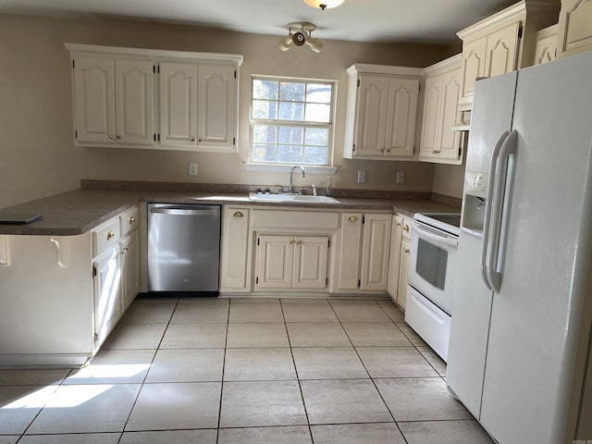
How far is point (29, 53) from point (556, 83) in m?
4.13

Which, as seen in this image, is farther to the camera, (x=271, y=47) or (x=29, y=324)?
(x=271, y=47)

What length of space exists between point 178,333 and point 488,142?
234 centimetres

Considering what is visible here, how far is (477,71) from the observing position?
296 centimetres

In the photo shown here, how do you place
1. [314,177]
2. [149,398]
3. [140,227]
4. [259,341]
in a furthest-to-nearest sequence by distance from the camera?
1. [314,177]
2. [140,227]
3. [259,341]
4. [149,398]

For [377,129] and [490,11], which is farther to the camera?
[377,129]

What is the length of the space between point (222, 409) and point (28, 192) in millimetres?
3038

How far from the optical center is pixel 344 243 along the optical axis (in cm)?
384

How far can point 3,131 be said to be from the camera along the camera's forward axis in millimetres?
3916

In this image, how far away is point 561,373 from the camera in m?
1.54

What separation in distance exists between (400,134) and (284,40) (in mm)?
1346

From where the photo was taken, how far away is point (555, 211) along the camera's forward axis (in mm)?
1604

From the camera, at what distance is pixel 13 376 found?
240 centimetres

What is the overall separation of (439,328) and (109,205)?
2.38 meters

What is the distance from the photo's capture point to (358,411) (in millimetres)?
2244

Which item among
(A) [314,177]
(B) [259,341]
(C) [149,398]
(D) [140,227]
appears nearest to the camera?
(C) [149,398]

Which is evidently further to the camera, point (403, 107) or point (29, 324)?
point (403, 107)

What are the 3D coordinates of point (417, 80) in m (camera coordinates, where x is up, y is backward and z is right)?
(1.30, -3.99, 1.12)

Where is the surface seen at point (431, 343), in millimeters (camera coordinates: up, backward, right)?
(-812, -2900, 904)

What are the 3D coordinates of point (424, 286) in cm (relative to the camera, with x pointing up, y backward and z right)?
(-45, -305, 90)

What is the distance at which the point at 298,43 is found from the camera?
363 cm

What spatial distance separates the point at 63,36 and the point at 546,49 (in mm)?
3808

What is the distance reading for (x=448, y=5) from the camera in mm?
3145
